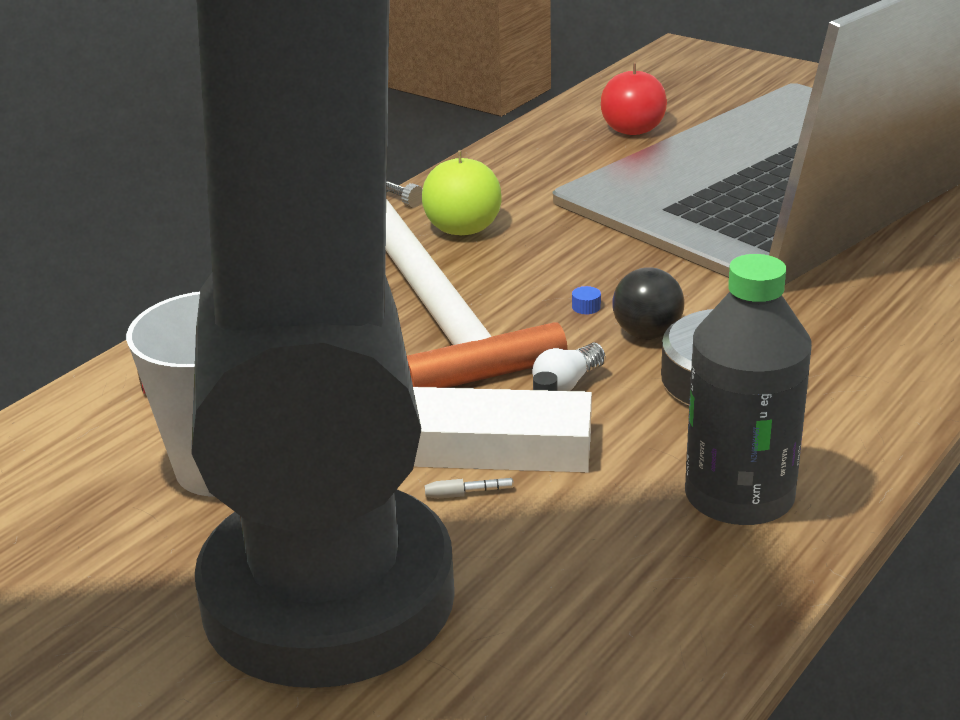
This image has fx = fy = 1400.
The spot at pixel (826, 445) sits 872 mm from the camera.
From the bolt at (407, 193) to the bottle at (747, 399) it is 481 mm.
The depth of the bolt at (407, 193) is 1167 mm.
